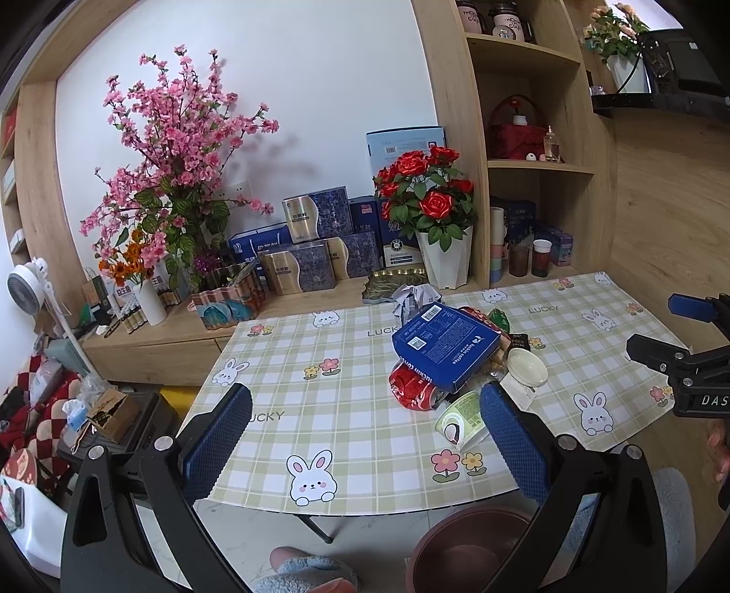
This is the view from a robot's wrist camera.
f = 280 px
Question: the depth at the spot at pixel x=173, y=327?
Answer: About 94.2 centimeters from the camera.

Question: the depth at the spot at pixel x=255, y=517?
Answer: About 66.8 centimeters from the camera.

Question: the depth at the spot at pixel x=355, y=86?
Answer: About 80.5 centimeters from the camera.

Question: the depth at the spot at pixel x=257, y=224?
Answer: About 107.3 centimeters from the camera.

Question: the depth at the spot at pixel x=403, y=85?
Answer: About 79.9 centimeters from the camera.

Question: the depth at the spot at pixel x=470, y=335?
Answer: About 42.9 centimeters from the camera.

